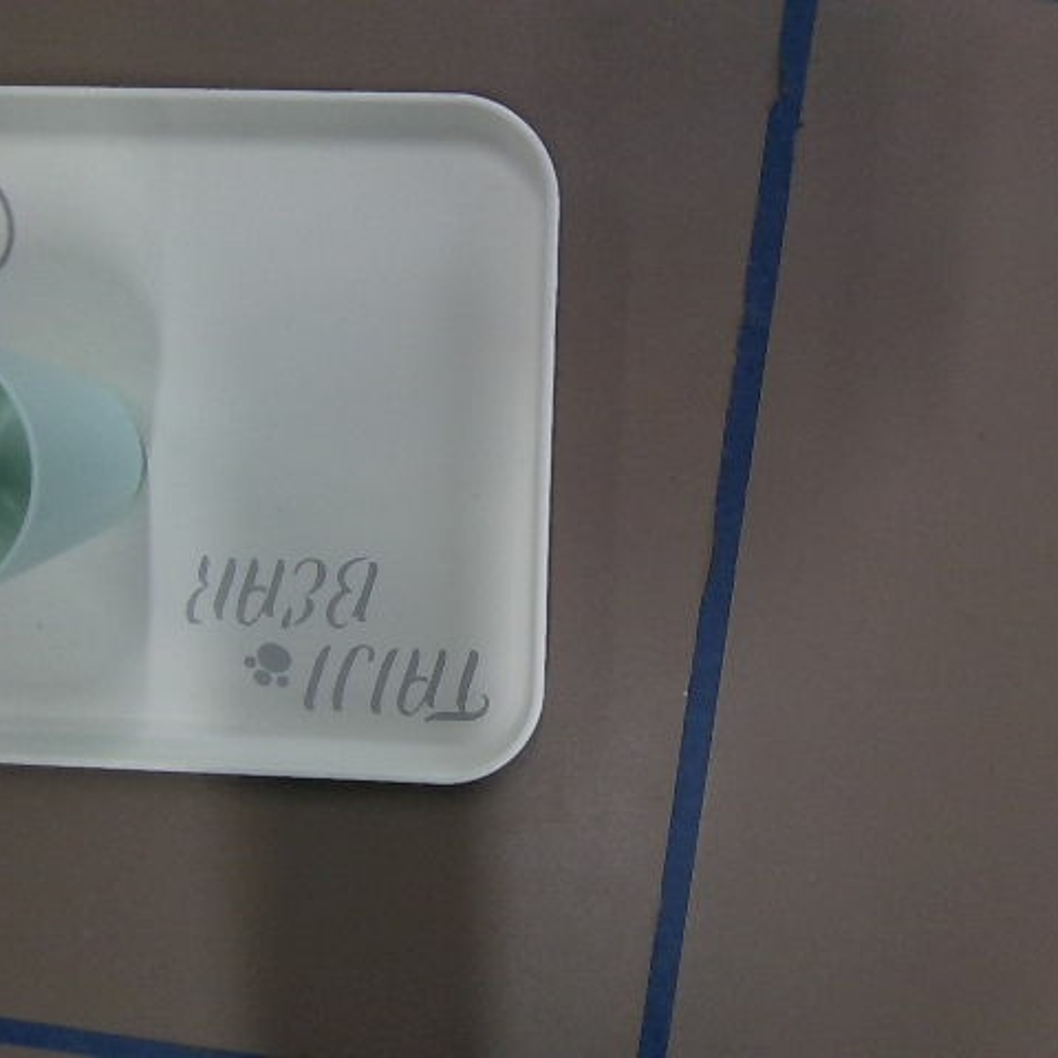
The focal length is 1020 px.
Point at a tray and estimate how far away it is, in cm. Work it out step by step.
Position in the image: (309, 276)
Opposite edges: (204, 771), (216, 92)
Span in pixels = sqrt((216 - 204)^2 + (771 - 92)^2) = 679 px
Real span ≈ 22.4 cm
Depth = focal length * real span / span in pixels = 1020 * 22.4 / 679 = 33.6 cm
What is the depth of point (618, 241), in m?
0.331
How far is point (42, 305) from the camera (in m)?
0.339
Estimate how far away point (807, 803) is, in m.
0.349
